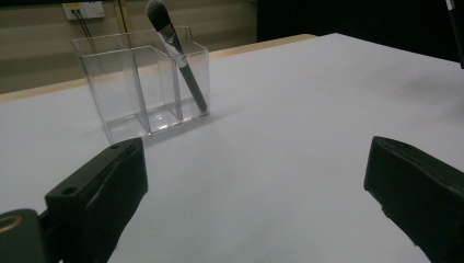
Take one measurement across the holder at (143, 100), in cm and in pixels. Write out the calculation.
Real size ~ 12.5 cm
Opposite edges: (92, 92), (208, 62)
Apparent size = sqrt((208 - 92)**2 + (92 - 62)**2) = 120 px
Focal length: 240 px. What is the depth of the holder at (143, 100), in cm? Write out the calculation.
Depth = focal length * real size / apparent size = 240 * 12.5 / 120 = 25.0 cm
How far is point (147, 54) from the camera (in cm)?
22.8
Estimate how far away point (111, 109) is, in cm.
23.4
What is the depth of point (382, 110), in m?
0.33
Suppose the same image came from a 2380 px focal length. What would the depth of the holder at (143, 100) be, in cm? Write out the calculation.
Depth = focal length * real size / apparent size = 2380 * 12.5 / 120 = 247.9 cm
